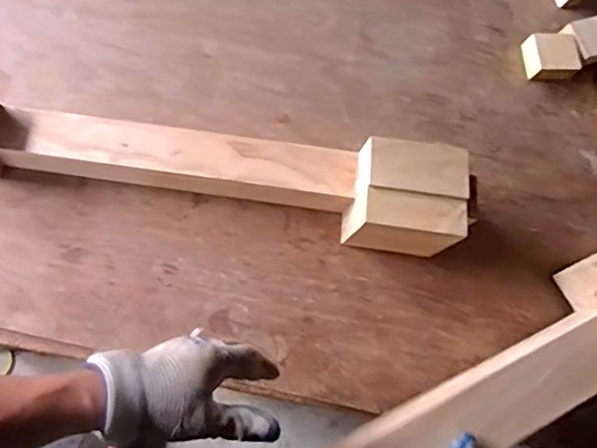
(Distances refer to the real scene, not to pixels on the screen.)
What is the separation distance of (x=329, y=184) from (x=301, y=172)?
3.9 centimetres

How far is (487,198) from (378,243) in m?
0.205

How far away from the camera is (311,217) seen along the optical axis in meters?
0.739

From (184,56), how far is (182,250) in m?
0.302

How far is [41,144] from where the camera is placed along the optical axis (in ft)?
2.054

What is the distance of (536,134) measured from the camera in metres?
0.820

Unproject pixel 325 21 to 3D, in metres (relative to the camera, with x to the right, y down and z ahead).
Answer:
(0.038, -0.315, 0.815)

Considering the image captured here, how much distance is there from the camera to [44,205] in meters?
0.673

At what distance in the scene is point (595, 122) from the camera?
84.2cm

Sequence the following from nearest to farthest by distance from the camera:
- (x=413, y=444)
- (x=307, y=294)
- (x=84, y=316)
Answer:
(x=413, y=444) → (x=84, y=316) → (x=307, y=294)

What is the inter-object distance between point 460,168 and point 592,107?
0.314 metres

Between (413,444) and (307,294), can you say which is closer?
(413,444)

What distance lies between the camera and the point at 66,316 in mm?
637

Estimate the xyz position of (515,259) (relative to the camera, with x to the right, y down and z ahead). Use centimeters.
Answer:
(27.4, 4.3, 75.6)

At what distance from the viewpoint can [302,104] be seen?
0.775m

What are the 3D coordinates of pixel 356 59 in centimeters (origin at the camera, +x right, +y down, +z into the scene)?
(8.2, -25.0, 80.7)

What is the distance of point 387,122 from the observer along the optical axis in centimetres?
78.9

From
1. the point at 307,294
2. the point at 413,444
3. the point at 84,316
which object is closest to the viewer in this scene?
the point at 413,444

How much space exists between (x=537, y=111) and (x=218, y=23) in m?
0.489

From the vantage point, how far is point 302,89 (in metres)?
0.782

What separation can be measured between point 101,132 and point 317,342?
15.41 inches

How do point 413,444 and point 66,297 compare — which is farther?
point 66,297

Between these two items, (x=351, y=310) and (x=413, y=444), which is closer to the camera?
(x=413, y=444)
